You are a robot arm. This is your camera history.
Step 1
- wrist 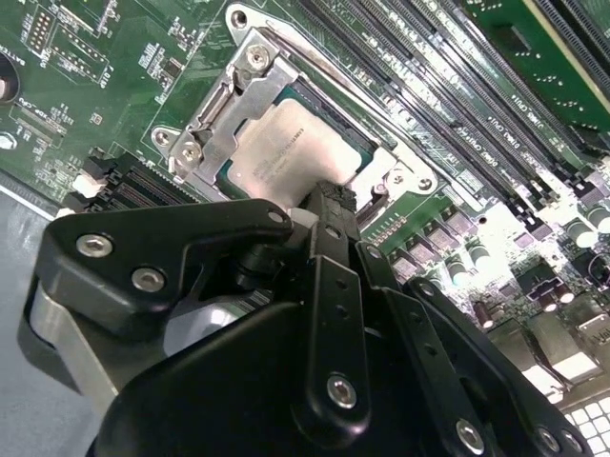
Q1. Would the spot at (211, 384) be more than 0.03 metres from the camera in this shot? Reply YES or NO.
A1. YES

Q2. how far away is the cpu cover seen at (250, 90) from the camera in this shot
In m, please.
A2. 0.135

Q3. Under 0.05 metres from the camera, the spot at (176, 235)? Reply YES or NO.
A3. NO

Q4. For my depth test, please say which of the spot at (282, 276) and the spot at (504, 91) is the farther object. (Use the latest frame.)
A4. spot at (504, 91)

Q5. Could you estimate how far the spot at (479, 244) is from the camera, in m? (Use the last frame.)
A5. 0.170

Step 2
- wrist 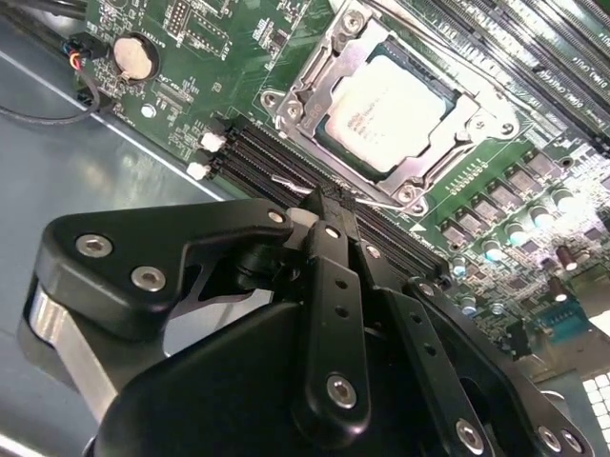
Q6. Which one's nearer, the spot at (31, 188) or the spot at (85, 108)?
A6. spot at (31, 188)

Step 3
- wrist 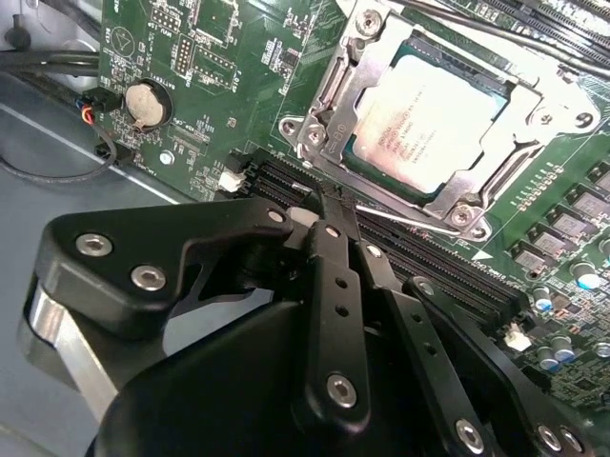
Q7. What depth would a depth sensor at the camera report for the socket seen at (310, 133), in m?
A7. 0.158

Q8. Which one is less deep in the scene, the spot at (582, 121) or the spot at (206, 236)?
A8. spot at (206, 236)

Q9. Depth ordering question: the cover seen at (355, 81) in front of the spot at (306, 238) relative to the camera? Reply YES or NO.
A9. NO

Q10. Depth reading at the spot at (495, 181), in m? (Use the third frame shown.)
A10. 0.144

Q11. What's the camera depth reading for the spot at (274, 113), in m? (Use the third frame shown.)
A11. 0.164

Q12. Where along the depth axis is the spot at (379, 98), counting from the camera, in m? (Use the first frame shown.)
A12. 0.139

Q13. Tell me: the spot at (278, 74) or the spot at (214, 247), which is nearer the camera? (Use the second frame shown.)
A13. spot at (214, 247)

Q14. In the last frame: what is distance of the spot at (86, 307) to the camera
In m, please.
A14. 0.067

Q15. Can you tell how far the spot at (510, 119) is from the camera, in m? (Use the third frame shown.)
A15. 0.131

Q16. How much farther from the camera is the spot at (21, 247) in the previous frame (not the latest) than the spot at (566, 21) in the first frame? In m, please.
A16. 0.029

